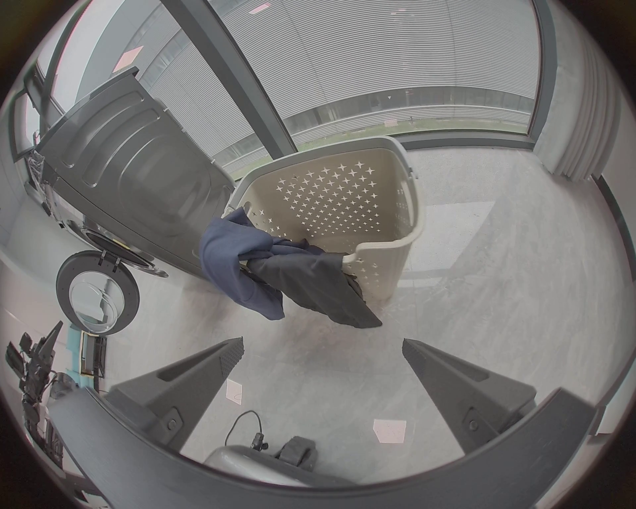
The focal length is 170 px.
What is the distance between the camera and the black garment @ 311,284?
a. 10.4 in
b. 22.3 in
a. 10.4 in
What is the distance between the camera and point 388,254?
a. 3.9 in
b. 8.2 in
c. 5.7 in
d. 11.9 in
b. 8.2 in
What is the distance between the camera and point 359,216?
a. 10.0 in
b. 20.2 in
b. 20.2 in
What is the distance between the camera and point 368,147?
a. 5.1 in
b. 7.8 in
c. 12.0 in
c. 12.0 in
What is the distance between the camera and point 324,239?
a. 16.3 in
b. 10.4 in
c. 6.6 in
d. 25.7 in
d. 25.7 in
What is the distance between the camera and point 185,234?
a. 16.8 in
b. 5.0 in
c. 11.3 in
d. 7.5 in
a. 16.8 in
